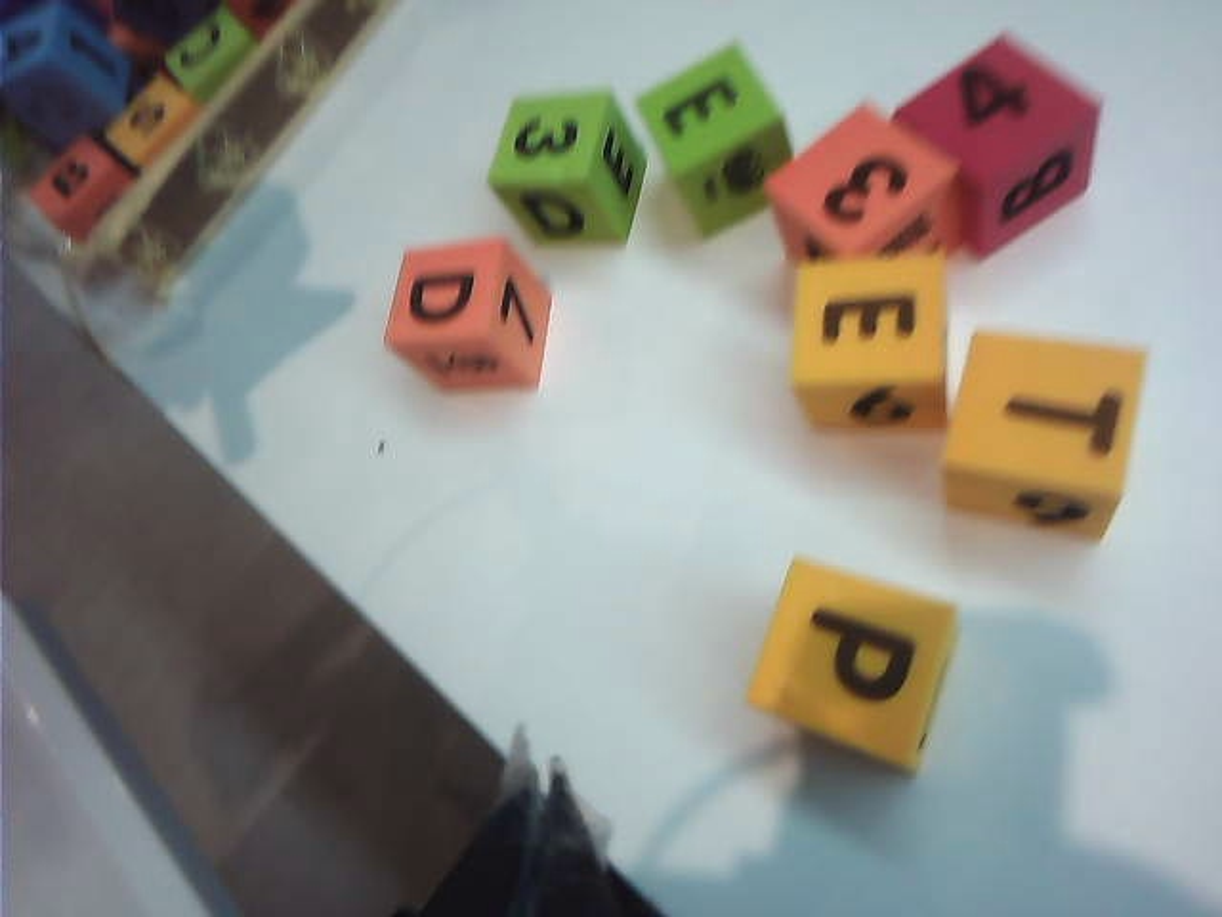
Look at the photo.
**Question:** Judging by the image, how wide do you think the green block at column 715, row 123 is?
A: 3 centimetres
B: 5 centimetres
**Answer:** B

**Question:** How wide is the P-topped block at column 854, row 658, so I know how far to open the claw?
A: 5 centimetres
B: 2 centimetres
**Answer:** A

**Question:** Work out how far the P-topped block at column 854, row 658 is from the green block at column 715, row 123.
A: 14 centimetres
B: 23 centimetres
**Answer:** B

